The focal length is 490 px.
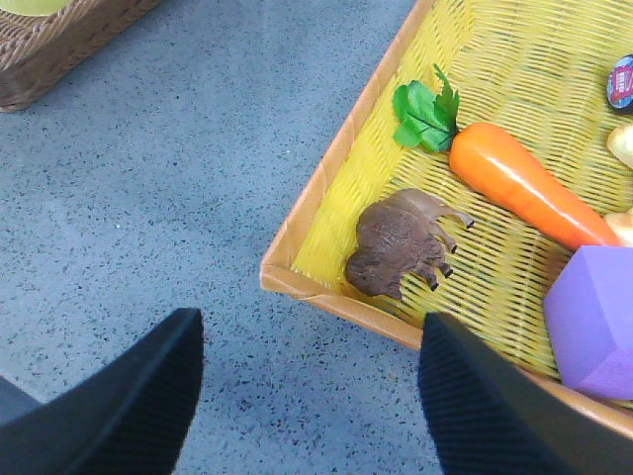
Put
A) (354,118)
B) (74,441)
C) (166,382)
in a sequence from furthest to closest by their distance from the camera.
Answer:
(354,118) > (166,382) > (74,441)

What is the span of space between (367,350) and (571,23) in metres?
0.354

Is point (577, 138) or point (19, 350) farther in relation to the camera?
point (577, 138)

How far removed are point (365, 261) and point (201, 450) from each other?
0.133 metres

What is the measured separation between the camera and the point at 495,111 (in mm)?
400

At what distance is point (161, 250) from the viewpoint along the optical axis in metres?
0.320

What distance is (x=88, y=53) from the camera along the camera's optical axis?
0.402 m

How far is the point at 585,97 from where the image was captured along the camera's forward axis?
0.417m

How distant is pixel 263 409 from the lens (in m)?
0.270

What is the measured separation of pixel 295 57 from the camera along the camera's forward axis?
1.398 feet

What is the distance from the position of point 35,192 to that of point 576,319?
13.38 inches

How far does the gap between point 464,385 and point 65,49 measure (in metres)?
0.398

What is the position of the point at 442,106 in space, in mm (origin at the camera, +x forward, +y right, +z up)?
(353, 93, 86)

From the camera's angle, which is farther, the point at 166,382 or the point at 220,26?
the point at 220,26

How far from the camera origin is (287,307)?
30.3 centimetres

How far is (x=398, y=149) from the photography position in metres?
0.348

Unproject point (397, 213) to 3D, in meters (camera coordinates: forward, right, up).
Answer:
(0.293, 0.050, 0.008)

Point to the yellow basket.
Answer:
[326, 189]
